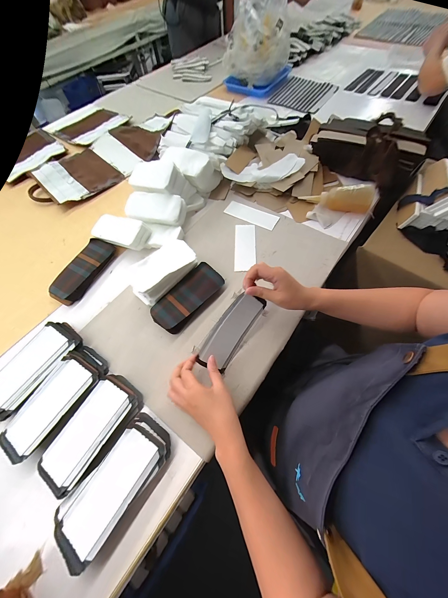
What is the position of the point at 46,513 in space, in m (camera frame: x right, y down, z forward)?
(-0.276, 0.333, 0.337)

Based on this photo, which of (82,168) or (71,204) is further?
(82,168)

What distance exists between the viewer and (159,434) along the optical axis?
0.360 m

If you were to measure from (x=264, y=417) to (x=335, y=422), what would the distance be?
1.197 feet

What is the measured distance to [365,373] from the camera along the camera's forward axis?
267mm

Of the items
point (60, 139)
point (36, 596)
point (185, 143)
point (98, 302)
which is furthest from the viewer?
point (60, 139)

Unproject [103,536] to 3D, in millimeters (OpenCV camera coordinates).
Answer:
(-167, 328, 299)

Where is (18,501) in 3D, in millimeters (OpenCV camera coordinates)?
(-333, 328, 351)

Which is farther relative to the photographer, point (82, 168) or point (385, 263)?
point (82, 168)

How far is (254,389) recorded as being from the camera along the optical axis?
0.400 metres

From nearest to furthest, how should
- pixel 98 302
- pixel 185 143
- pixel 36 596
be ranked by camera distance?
pixel 36 596 < pixel 98 302 < pixel 185 143

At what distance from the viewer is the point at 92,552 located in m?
0.292

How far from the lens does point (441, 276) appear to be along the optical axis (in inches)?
19.80

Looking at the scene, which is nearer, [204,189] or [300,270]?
[300,270]

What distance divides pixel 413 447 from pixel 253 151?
2.532ft

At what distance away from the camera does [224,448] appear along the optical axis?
12.13 inches

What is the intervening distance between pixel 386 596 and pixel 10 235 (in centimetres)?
92.2

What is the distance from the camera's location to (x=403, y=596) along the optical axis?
143 millimetres

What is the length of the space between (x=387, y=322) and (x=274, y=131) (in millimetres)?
722

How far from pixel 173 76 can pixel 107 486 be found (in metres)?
1.471

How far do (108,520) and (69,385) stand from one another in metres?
0.217

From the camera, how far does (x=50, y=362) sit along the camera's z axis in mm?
416

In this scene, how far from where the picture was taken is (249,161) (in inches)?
26.55
